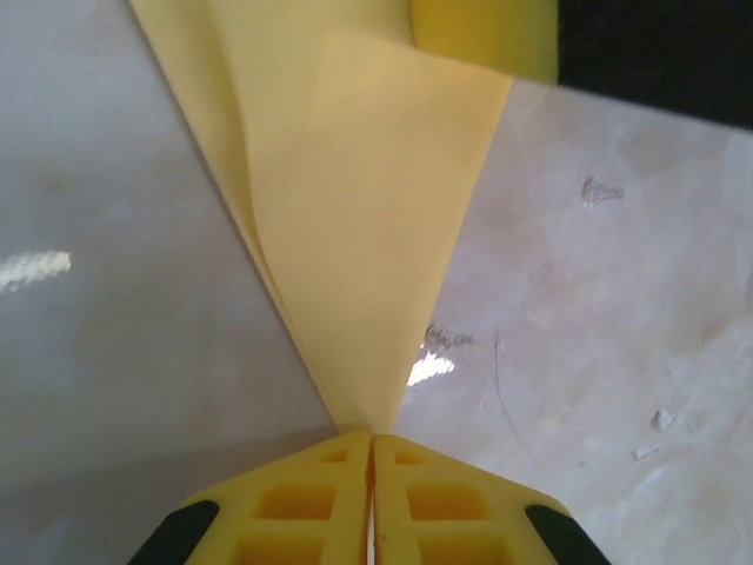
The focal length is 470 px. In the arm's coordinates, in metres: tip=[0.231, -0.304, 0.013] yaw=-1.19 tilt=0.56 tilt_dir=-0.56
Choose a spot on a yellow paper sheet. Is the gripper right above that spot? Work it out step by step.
Yellow paper sheet: pixel (357, 132)
Where the gripper would land: (369, 452)
Gap right in the image ≈ -0.003 m
Gap up in the image ≈ 0.064 m
Image right, in the arm's axes = (cos(yaw), sin(yaw)) = (cos(-1.19), sin(-1.19)) = (0.372, -0.928)
Image up, in the arm's axes = (-sin(yaw), cos(yaw)) = (0.928, 0.372)
Move = gap right × image right + gap up × image up = -0.003 × (0.372, -0.928) + 0.064 × (0.928, 0.372) = (0.058, 0.027) m
Goal = tip + move = (0.231, -0.304) + (0.058, 0.027) = (0.289, -0.277) m
Distance to move = √(0.058² + 0.027²) = 0.064 m
Lined up (within 0.02 m)? 0.064 ≥ 0.02, so no
